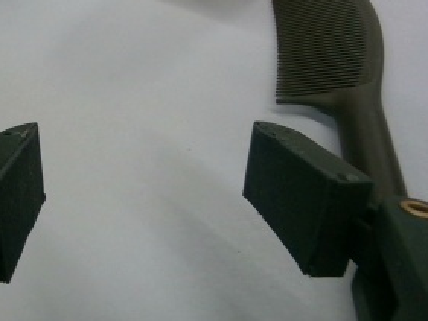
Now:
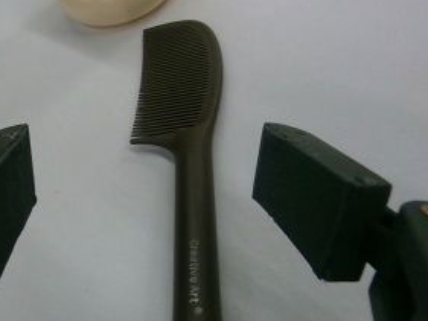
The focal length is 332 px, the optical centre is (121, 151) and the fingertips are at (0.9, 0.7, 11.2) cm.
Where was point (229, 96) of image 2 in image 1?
[393, 57]
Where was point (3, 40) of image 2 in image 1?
[107, 1]
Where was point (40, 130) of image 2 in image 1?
[162, 89]
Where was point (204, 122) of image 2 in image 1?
[369, 82]
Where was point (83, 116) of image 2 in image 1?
[210, 76]
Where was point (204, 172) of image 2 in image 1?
[379, 134]
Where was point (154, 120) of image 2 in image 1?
[298, 81]
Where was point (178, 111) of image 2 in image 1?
[330, 72]
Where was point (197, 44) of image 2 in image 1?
[342, 5]
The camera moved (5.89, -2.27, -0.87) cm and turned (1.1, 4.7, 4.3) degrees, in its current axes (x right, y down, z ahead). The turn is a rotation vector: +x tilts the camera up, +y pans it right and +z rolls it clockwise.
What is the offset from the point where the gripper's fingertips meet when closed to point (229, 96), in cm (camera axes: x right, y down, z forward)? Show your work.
Match in image 1: (393, 57)
Lens distortion: small
Without the rotation = (393, 57) rotated by (-1.1, -4.7, -4.3) degrees = (342, 51)
Shift in x = 342 − 229 = 113 px
Pixels from centre = 342 − 121 = 221 px
Depth = (focal length × move right − pixels from centre × move ahead) / shift = (332 × 5.89 − 221 × (-0.87)) / 113 = (1955.48 − (-192.27)) / 113 = 2147.75 / 113 = 19.0 cm
Right of the camera = (x − centre x) × depth / focal length = (229 − 121) × 19.0 / 332 = 6.2 cm
Down from the camera = (y − centre y) × depth / focal length = (96 − 151) × 19.0 / 332 = -3.1 cm
Offset = (right, down, depth) − fingertips = (6.2, -3.1, 19.0) − (0.9, 0.7, 11.2) = (5.3, -3.8, 7.8) cm
Between the fingers? no
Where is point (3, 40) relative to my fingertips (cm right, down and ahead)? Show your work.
Match in image 1: (107, 1)
Lens distortion: small
Without the rotation = (107, 1) rotated by (-1.1, -4.7, -4.3) degrees = (69, 10)
Shift in x = 69 − 3 = 66 px
Pixels from centre = 69 − 121 = -52 px
Depth = (focal length × move right − pixels from centre × move ahead) / shift = (332 × 5.89 − (-52) × (-0.87)) / 66 = (1955.48 − 45.24) / 66 = 1910.24 / 66 = 28.9 cm
Right of the camera = (x − centre x) × depth / focal length = (3 − 121) × 28.9 / 332 = -10.3 cm
Down from the camera = (y − centre y) × depth / focal length = (40 − 151) × 28.9 / 332 = -9.7 cm
Offset = (right, down, depth) − fingertips = (-10.3, -9.7, 28.9) − (0.9, 0.7, 11.2) = (-11.2, -10.4, 17.7) cm
Between the fingers? no
